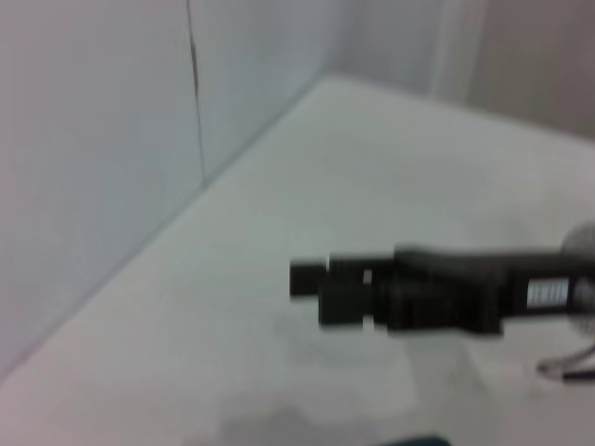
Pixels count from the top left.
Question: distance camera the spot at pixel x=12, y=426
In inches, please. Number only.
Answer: 17.4

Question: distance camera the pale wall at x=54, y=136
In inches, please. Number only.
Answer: 16.7

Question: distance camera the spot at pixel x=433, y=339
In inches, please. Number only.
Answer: 20.2

